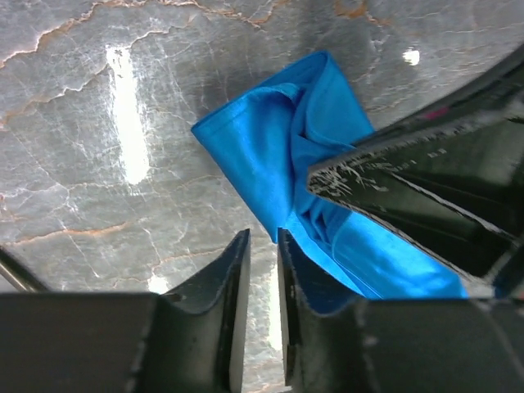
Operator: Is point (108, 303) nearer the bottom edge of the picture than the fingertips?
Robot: Yes
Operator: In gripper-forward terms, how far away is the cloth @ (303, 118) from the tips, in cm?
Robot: 3.9 centimeters
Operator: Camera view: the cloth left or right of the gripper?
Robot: Right
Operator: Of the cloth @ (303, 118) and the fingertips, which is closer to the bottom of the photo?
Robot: The fingertips
